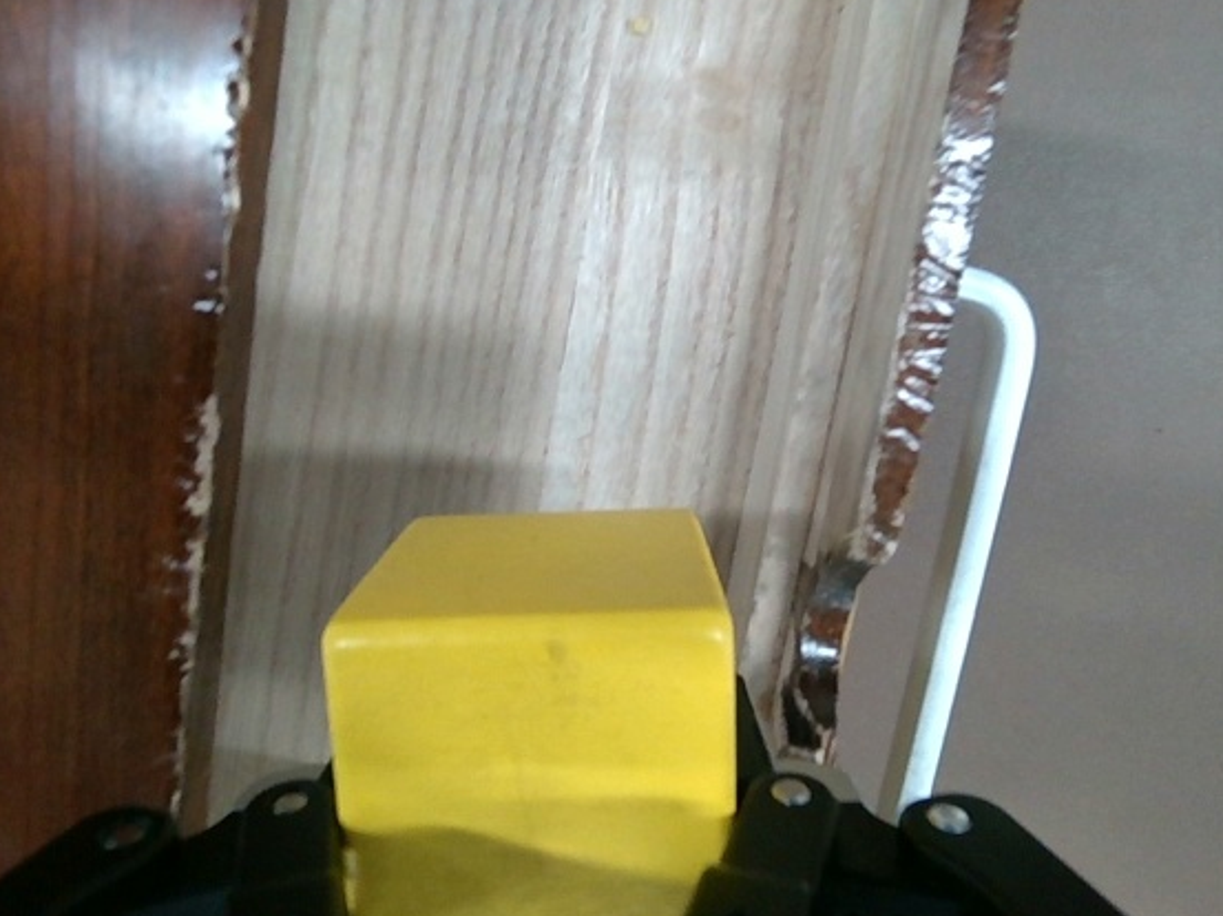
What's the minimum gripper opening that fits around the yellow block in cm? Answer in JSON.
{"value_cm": 5.2}
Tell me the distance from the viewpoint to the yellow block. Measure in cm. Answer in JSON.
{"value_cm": 11.1}
